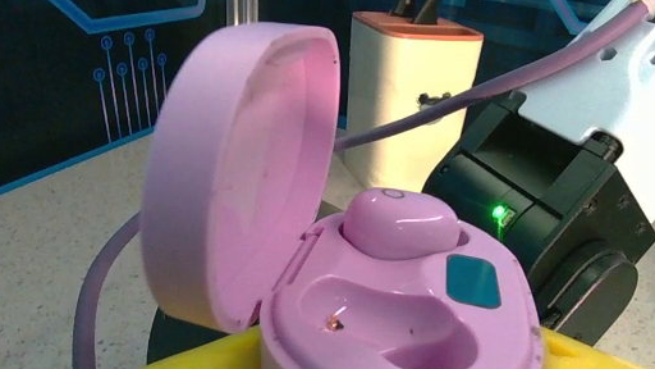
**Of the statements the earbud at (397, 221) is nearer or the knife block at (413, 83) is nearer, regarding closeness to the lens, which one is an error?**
The knife block is nearer.

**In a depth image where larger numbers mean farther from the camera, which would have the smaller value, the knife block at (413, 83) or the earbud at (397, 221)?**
The earbud.

